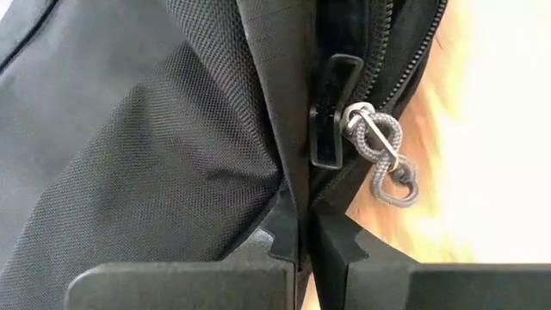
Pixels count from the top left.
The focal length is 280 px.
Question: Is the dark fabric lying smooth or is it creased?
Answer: It is creased.

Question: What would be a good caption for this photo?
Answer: Close-up of a black fabric bag with a zipper

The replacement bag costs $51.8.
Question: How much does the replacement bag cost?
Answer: $51.8

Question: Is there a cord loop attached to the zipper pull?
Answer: Yes, there is.

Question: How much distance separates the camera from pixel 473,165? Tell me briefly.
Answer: Close to 13.1 cm.

